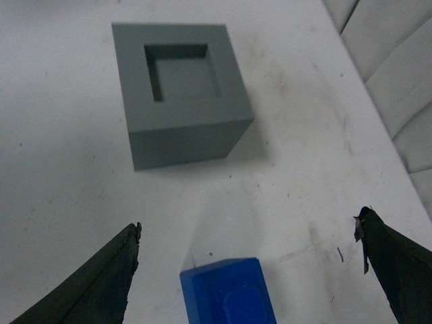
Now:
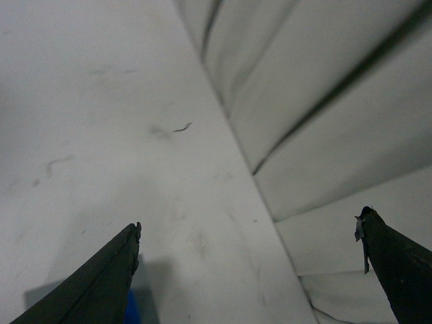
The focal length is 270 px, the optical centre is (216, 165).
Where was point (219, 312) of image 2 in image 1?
[299, 147]
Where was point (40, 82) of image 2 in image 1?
out of view
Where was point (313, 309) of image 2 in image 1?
[410, 174]
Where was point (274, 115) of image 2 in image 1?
out of view
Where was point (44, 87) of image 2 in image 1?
out of view
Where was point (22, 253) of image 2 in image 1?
[105, 52]
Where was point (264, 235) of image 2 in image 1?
[352, 90]
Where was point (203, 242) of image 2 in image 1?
[283, 81]
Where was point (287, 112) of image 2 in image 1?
out of view
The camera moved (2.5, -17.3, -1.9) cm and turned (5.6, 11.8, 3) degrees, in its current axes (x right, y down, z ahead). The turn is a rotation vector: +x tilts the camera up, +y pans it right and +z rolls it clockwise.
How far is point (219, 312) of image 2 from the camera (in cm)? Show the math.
Same point in image 1: (299, 147)
Lens distortion: small
Without the rotation = (299, 147) rotated by (-5.6, -11.8, -3) degrees = (241, 171)
Parallax in y = 171 - 312 = -141 px
Pixels from centre = 171 - 165 = 6 px
Depth = (focal length * move down - pixels from centre * move ahead) / parallax = (270 * (-17.3) - 6 * (-1.9)) / (-141) = (-4671 - (-11.4)) / (-141) = -4659.6 / (-141) = 33.0 cm
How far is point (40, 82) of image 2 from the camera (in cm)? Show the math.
Same point in image 1: out of view, so can't triangulate
Estimated depth ≈ 36.7 cm
